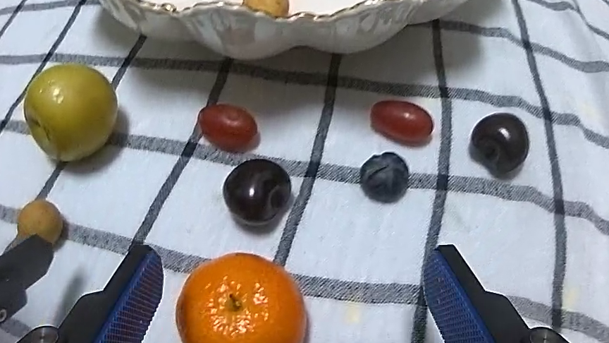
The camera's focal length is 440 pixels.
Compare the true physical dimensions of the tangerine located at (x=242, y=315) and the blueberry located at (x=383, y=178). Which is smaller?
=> blueberry
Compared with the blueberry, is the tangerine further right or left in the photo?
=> left
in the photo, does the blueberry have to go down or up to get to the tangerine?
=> down
